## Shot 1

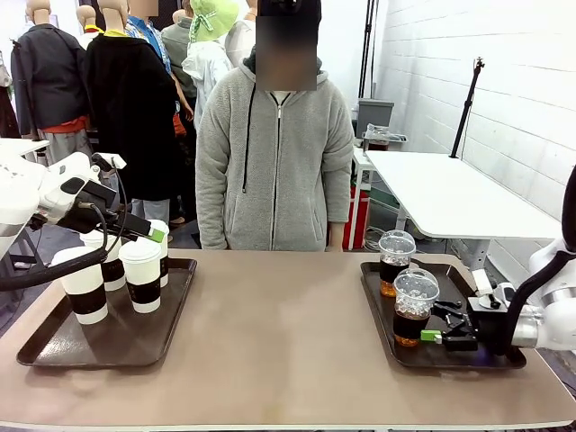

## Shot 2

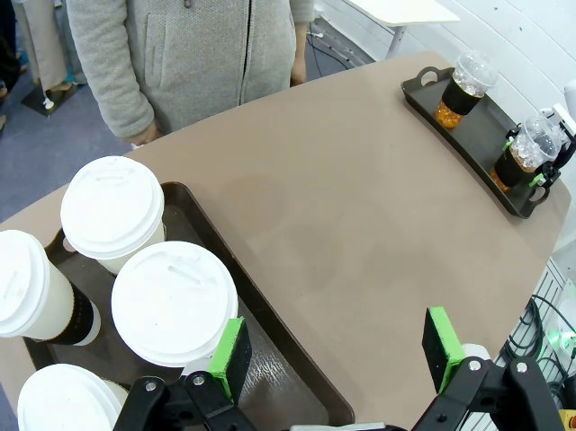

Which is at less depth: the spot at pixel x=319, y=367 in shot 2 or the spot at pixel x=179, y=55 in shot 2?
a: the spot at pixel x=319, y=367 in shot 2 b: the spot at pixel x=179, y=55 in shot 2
a: the spot at pixel x=319, y=367 in shot 2
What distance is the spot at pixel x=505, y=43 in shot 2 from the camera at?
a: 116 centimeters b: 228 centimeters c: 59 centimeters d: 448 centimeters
a: 116 centimeters
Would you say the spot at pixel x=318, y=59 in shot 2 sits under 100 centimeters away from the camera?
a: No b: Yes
a: No
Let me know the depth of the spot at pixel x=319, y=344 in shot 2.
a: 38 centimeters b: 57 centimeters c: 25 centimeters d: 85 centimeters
a: 38 centimeters
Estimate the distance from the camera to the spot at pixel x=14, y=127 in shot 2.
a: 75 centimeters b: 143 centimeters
b: 143 centimeters
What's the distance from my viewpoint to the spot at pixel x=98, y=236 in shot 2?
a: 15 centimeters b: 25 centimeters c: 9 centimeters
b: 25 centimeters
